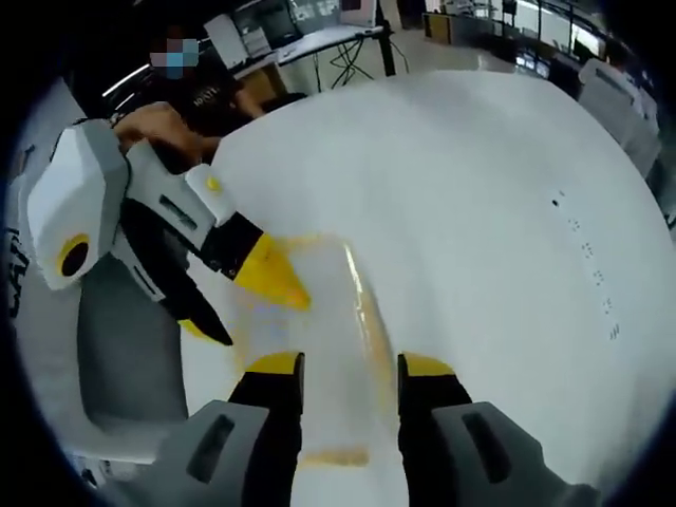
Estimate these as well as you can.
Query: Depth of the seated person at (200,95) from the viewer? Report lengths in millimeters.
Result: 579mm
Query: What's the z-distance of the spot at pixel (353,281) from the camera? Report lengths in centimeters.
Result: 23.8cm
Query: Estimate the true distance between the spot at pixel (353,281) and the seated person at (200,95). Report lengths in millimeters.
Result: 971mm
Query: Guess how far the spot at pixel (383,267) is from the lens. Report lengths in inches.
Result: 9.3in
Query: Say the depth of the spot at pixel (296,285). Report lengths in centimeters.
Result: 11.2cm
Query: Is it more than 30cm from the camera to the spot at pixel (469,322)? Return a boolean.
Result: false
